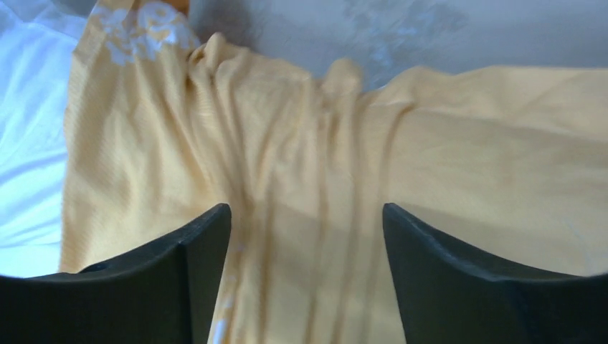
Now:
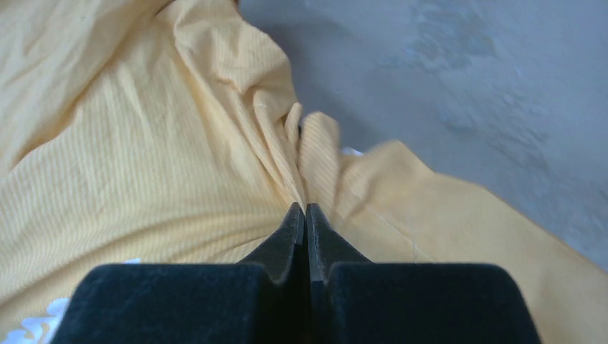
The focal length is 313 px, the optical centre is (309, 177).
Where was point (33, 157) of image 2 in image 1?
out of view
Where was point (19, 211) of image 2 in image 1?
out of view
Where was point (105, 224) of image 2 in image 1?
out of view
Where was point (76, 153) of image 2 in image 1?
out of view
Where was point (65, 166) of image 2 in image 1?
out of view
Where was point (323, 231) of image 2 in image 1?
on the gripper
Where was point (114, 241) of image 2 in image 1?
out of view
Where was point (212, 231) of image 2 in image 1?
out of view
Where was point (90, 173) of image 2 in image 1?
out of view
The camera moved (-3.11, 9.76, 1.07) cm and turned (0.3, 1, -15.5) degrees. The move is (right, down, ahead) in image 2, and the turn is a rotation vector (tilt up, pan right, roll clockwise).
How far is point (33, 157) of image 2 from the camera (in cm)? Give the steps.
In image 1: out of view, so can't triangulate
Depth by eye ≈ 16.9 cm
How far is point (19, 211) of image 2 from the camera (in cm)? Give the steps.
In image 1: out of view, so can't triangulate
Depth by eye ≈ 16.6 cm
